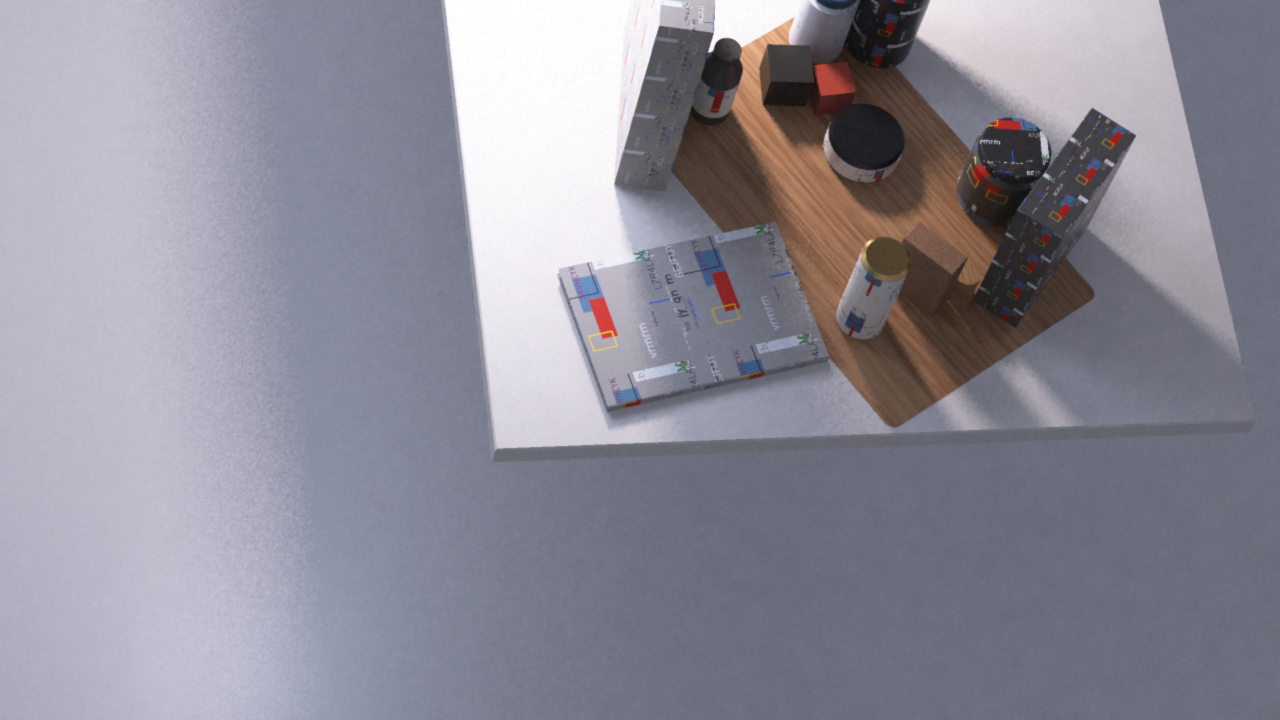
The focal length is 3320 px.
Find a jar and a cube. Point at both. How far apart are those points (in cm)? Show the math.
Jar: at (1002, 170), depth ≈ 352.9 cm
Cube: at (786, 75), depth ≈ 360.9 cm
Gap across the image ≈ 25.1 cm
Depth gap = 360.9 − 352.9 = 8.0 cm
Distance = √(gap across the image² + depth gap²) = √(25.1² + 8.0²) = 26.3 cm
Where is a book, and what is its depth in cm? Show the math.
Position in the image: (692, 316)
Opposite edges: (581, 340), (802, 290)
Size in the image = √((802 − 581)² + (340 − 290)²) = 227 px
Actual size ≈ 24.8 cm
Distance = focal length × actual size ÷ size in the image = 3320 × 24.8 ÷ 227 = 362.7 cm
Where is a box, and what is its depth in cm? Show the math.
Position in the image: (1053, 217)
Opposite edges: (987, 309), (1118, 125)
Size in the image = √((1118 − 987)² + (309 − 125)²) = 226 px
Actual size ≈ 24.5 cm
Distance = focal length × actual size ÷ size in the image = 3320 × 24.5 ÷ 226 = 359.9 cm
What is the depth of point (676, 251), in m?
3.524
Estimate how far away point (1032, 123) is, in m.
3.566
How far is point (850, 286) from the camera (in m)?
3.461
